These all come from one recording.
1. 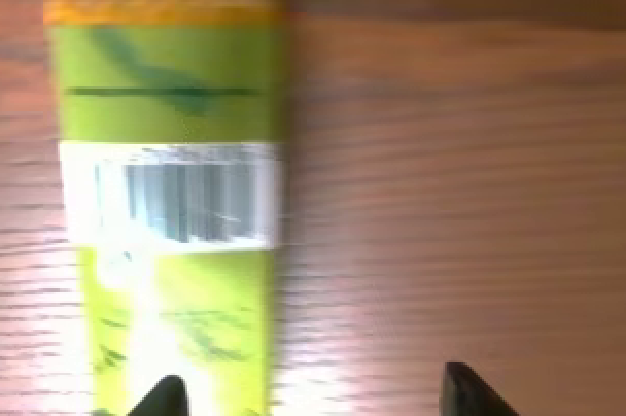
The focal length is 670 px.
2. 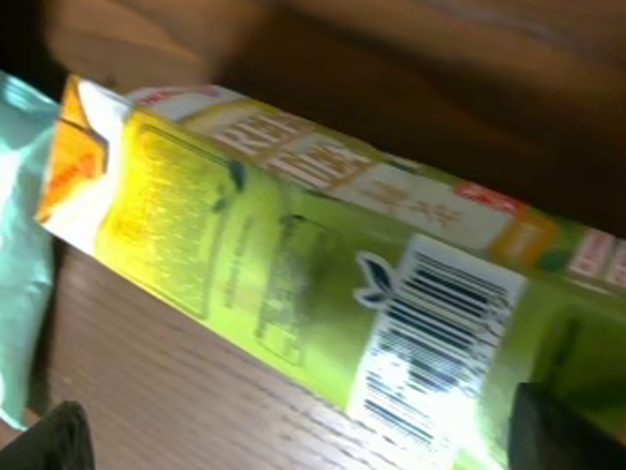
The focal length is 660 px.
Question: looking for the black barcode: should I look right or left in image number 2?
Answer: right

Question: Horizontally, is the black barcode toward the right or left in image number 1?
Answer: left

